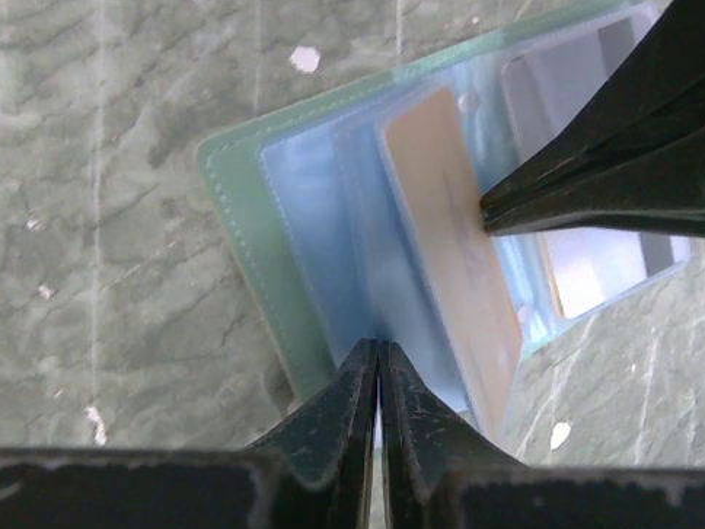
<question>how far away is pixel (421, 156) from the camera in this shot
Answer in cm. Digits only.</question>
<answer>15.5</answer>
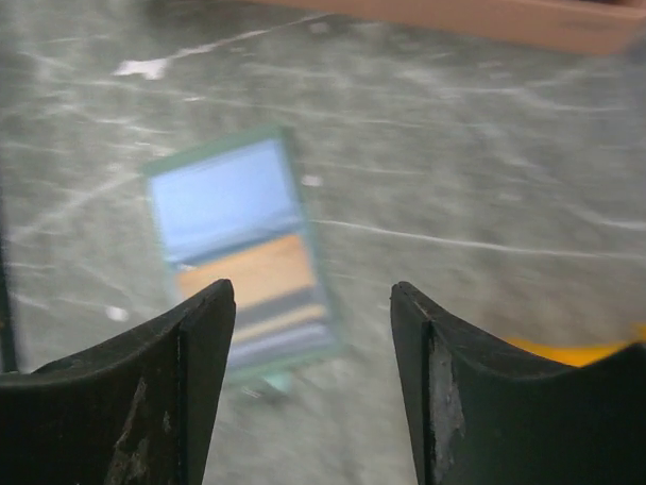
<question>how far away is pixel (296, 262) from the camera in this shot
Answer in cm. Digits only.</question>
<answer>26.7</answer>
